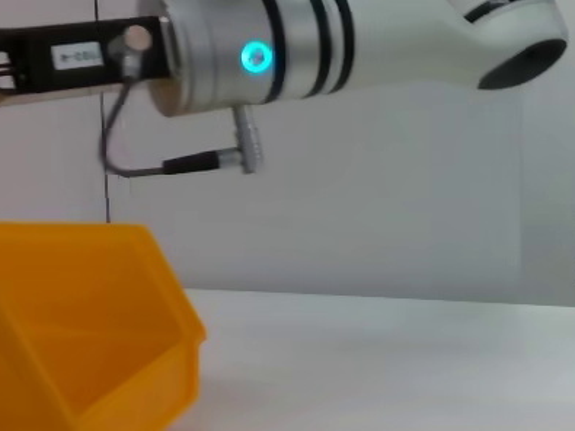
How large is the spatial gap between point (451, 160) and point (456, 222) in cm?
5.5

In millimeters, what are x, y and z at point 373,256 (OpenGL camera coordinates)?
(79, -38, -812)

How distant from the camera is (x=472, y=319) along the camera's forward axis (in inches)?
27.89

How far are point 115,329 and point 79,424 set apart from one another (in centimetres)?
13.1

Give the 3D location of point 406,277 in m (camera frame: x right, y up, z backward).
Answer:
(0.109, -0.056, -0.805)

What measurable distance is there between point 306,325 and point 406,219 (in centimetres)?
15.0

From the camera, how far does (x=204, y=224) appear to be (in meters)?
0.86

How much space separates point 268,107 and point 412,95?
0.14 metres

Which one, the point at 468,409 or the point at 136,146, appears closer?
the point at 468,409

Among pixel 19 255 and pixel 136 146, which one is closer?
pixel 19 255

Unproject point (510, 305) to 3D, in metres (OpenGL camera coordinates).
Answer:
(0.188, -0.076, -0.744)

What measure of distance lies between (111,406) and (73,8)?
21.83 inches

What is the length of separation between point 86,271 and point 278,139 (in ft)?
1.16

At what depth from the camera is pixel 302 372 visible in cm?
61.0

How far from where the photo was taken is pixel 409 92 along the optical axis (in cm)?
78.1

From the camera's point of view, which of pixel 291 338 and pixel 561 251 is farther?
pixel 561 251

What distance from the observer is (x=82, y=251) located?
0.50 metres

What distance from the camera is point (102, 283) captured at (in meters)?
0.50

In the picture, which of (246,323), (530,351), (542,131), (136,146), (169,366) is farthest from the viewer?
(542,131)

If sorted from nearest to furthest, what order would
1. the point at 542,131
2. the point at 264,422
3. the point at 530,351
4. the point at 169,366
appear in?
the point at 169,366 → the point at 264,422 → the point at 530,351 → the point at 542,131

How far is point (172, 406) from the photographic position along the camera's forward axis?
0.46 metres

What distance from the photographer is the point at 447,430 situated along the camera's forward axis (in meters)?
0.51

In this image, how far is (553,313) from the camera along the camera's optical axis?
0.71 metres
